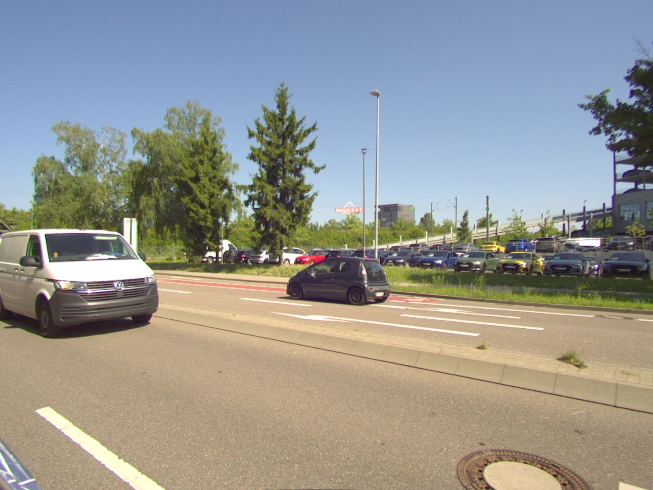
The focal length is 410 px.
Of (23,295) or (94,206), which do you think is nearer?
(23,295)

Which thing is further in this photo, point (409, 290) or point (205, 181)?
point (205, 181)

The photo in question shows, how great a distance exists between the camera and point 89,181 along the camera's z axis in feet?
165

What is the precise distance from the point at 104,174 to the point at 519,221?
52564 millimetres

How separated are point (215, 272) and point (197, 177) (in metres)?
7.82

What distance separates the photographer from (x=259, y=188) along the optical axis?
28.0 metres

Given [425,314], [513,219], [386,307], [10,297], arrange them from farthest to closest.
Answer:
[513,219], [386,307], [425,314], [10,297]

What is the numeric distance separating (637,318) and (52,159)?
198ft

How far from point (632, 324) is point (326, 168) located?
75.2ft

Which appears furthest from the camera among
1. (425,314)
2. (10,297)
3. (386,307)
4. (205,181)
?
(205,181)

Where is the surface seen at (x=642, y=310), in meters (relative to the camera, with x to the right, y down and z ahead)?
(8.80, 1.76, 11.59)

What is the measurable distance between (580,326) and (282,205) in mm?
22700

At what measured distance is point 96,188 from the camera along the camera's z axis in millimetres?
48629

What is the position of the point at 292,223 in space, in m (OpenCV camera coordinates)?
(-2.45, -1.46, 28.72)

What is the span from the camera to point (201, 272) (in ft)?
109

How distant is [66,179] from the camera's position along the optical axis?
5023 cm

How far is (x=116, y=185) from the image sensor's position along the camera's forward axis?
51780 millimetres

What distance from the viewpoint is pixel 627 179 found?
7694 centimetres

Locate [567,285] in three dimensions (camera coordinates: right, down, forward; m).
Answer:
(10.77, 1.77, 18.45)

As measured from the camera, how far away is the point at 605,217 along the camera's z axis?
78.9m

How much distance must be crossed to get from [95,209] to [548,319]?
168ft

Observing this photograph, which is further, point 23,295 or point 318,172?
point 318,172

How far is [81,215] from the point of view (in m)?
49.5
